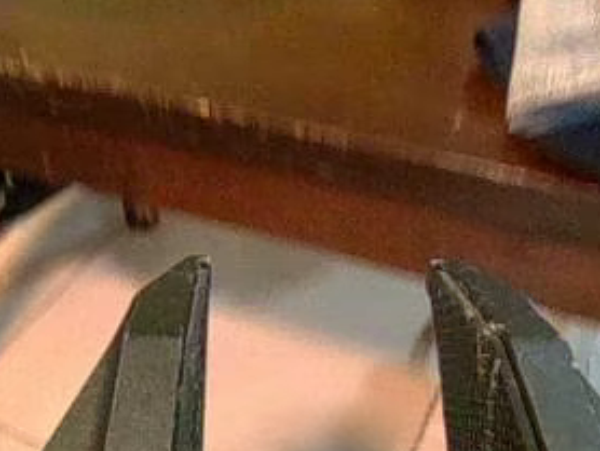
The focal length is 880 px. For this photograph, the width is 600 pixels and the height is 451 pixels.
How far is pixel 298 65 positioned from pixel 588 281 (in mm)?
133

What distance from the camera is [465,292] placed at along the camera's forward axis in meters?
0.098

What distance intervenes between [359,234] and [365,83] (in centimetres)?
5.7

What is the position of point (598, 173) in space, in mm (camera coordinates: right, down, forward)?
(90, -16, 272)

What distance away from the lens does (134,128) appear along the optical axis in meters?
0.345

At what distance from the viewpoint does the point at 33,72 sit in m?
0.352

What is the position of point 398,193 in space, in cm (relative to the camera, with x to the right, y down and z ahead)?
(3.4, -1.2, 30.5)

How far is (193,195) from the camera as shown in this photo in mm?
356

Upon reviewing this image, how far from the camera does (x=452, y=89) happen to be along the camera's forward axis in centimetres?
32.1

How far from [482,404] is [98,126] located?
0.947 feet

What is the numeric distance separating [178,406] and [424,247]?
24.3cm

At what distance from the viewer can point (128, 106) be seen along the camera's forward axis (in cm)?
34.0

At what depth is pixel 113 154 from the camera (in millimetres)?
362

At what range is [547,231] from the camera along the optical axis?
28.9 cm

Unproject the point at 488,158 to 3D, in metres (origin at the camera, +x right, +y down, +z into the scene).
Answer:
(0.060, -0.022, 0.286)

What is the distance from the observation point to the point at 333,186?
318mm

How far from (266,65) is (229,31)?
3.6cm
